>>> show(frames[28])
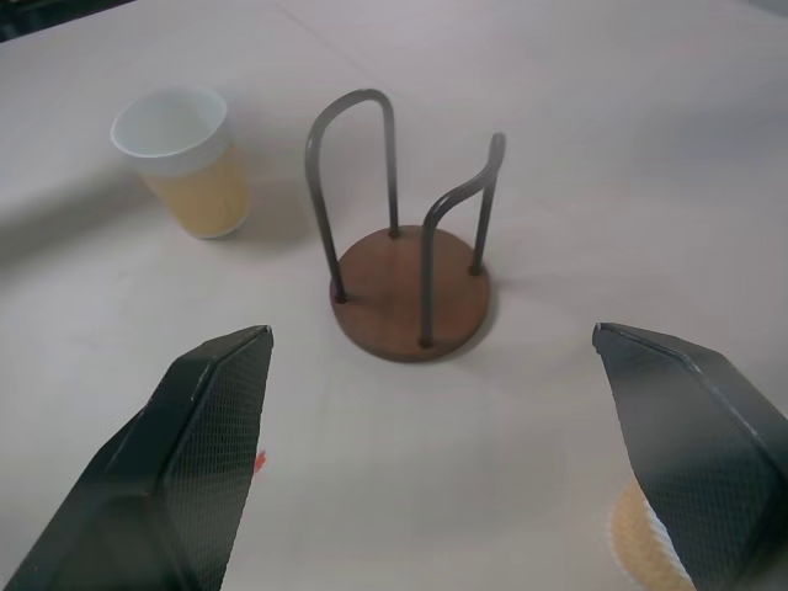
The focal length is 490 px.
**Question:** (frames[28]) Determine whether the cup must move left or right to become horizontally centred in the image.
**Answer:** right

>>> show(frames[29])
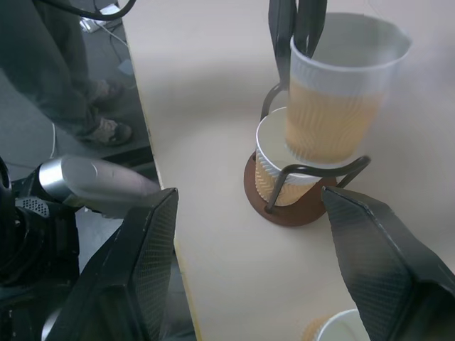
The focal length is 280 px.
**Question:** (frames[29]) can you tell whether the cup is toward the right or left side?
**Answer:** right

